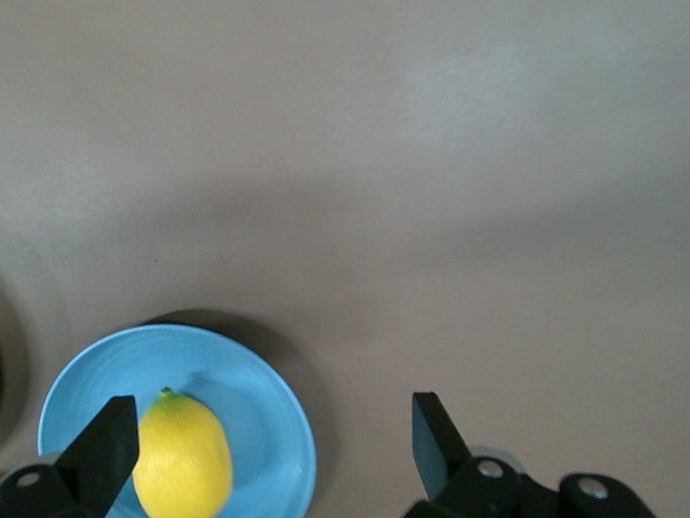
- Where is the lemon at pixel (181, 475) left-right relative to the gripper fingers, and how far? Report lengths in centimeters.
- 7.0 cm to the left
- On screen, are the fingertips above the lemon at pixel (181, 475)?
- yes
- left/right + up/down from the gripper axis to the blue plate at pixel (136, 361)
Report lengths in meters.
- 0.111 m to the left, then 0.056 m down
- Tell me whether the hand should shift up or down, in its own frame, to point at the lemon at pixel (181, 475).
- down
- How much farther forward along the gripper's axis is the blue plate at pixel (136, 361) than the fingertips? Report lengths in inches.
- 6.7 in
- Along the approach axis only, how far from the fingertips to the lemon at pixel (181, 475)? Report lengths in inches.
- 5.0 in
